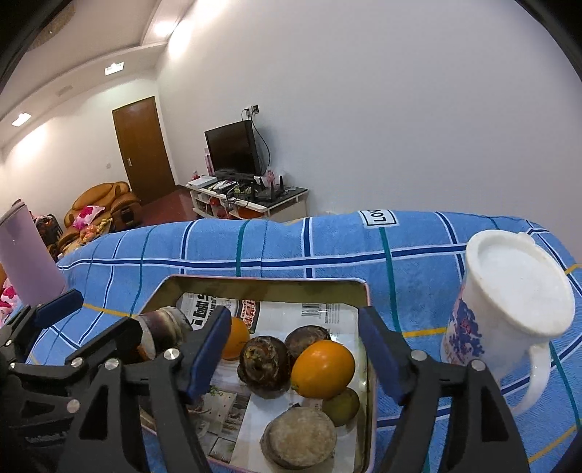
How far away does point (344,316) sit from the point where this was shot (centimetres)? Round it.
approx. 20 cm
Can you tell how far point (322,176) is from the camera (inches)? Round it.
approx. 54 in
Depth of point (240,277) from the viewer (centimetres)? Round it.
approx. 20 cm
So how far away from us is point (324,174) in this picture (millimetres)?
approx. 1349 mm
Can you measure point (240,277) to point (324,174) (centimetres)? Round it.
approx. 128 cm
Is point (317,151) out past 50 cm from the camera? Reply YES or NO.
YES
